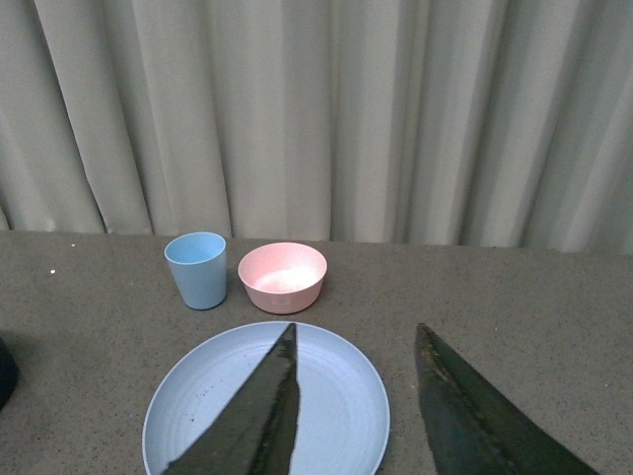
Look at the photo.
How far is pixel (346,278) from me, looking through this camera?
About 0.598 m.

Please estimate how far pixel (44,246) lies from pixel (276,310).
About 0.453 m.

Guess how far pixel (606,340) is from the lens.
About 0.484 m.

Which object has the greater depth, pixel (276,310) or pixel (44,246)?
Pixel (44,246).

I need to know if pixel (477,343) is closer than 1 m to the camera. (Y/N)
Y.

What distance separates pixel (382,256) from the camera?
About 0.652 m.

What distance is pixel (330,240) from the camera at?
About 0.719 m.

